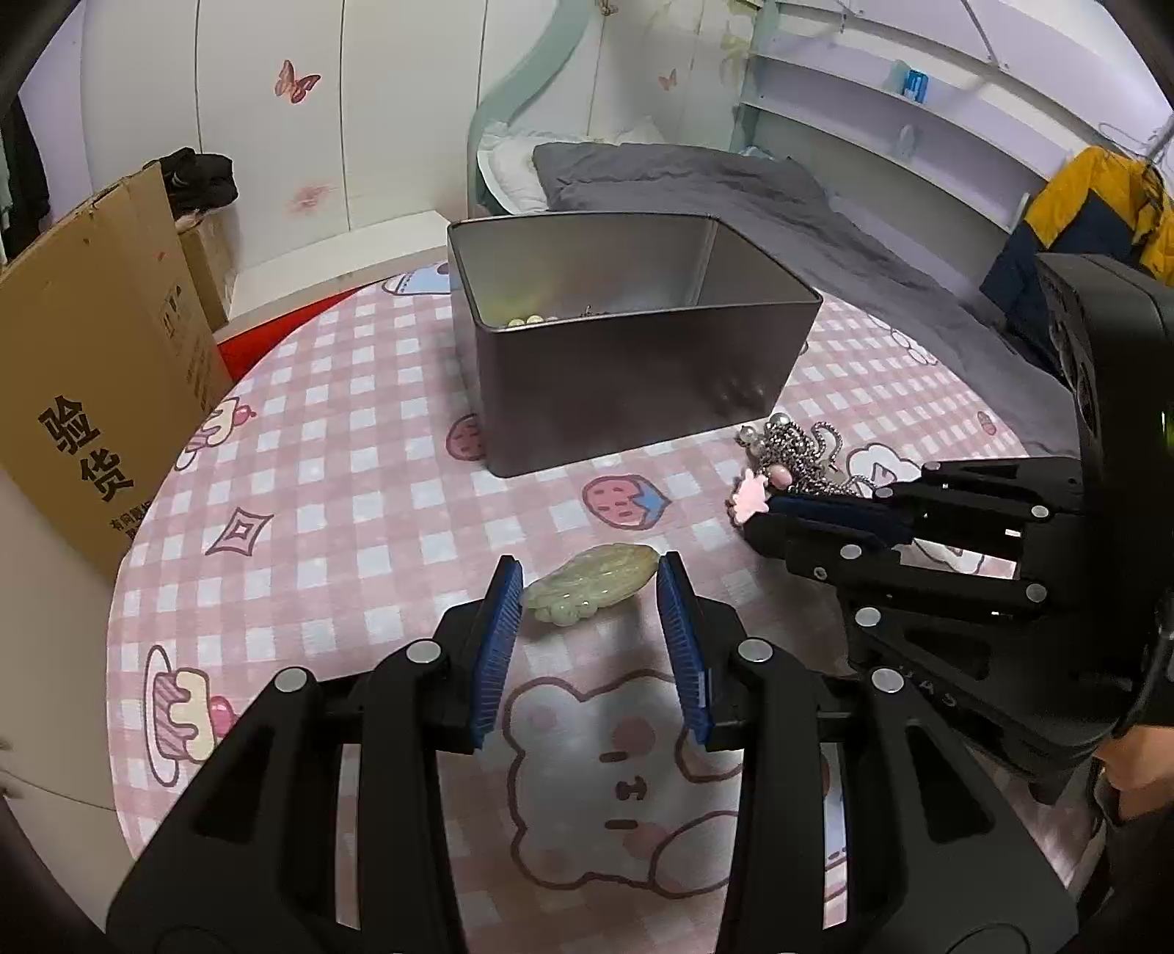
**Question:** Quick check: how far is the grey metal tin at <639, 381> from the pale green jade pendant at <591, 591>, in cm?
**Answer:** They're about 7.8 cm apart.

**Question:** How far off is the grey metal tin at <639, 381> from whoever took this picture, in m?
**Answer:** Somewhere near 0.159 m.

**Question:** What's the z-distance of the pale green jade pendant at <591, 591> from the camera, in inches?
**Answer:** Looks like 4.5 in.

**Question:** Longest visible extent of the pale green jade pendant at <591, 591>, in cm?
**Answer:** Maybe 4.0 cm.

